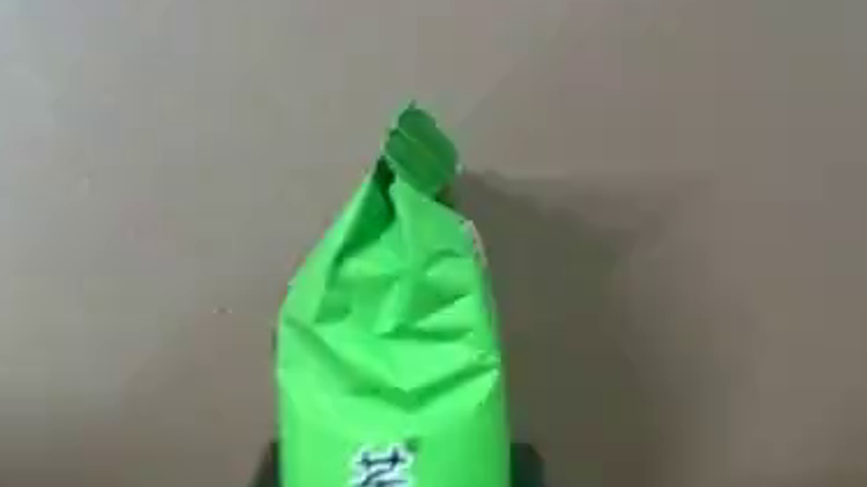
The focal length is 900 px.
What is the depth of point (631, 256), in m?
0.177
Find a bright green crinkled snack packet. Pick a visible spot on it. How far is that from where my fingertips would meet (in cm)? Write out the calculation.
Where the fingertips would meet: at (408, 483), depth ≈ 15.6 cm
Bright green crinkled snack packet: at (395, 441), depth ≈ 12.2 cm
Forward = object depth - fingertip depth = 12.2 - 15.6 = -3.4 cm
Right of the fingertips ≈ 0.0 cm
Down from the fingertips ≈ -1.7 cm
Total distance = √(forward² + right² + down²) = √((-3.4)² + 0.0² + (-1.7)²) = 3.8 cm
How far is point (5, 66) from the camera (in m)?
0.177
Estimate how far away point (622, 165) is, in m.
0.178
